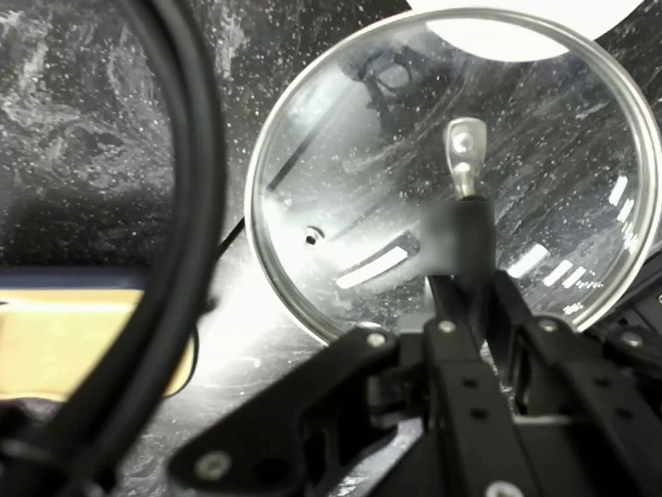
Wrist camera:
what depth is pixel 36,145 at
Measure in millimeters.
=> Somewhere near 308mm.
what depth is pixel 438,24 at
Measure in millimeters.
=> Somewhere near 170mm.
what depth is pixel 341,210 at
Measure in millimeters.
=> Somewhere near 214mm.
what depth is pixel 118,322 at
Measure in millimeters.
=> Somewhere near 367mm.
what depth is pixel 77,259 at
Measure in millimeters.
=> Somewhere near 352mm.
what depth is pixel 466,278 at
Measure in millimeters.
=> Somewhere near 152mm.
